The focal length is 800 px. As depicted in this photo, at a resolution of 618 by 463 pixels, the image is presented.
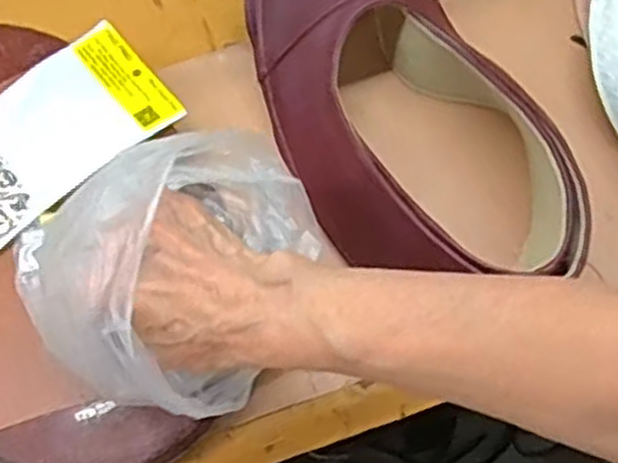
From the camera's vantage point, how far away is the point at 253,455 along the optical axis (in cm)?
44.0

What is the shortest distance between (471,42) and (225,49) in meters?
0.163

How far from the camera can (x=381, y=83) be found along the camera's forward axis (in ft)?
1.704

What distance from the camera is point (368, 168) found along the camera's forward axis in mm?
436

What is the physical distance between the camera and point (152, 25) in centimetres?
54.3

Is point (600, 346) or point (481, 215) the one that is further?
point (481, 215)

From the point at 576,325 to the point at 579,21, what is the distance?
1.096 ft

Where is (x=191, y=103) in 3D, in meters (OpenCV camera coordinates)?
(-0.077, -0.084, 0.519)

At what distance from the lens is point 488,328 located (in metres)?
0.277

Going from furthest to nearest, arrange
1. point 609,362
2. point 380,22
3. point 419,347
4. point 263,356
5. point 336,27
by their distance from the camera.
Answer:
point 380,22 → point 336,27 → point 263,356 → point 419,347 → point 609,362

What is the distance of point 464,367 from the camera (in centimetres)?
28.0

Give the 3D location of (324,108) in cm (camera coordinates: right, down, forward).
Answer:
(0.9, -7.2, 46.2)

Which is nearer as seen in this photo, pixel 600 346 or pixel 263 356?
pixel 600 346

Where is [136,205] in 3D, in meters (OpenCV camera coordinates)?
(-0.067, -0.010, 0.308)

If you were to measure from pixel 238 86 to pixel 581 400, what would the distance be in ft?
1.081

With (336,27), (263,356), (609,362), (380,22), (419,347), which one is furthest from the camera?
(380,22)

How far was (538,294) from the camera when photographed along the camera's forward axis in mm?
276

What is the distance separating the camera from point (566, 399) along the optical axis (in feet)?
0.863

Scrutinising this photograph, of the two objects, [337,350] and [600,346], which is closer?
[600,346]

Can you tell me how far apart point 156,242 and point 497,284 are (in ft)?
0.494

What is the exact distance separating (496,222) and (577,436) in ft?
0.745

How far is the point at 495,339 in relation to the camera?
0.899ft

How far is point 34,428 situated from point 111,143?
0.546 feet
